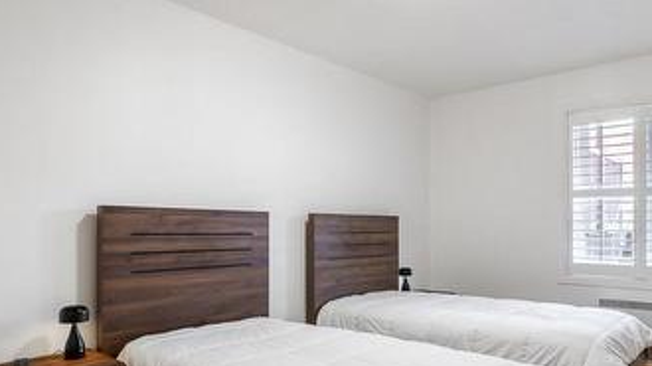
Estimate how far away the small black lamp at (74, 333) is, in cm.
241.8
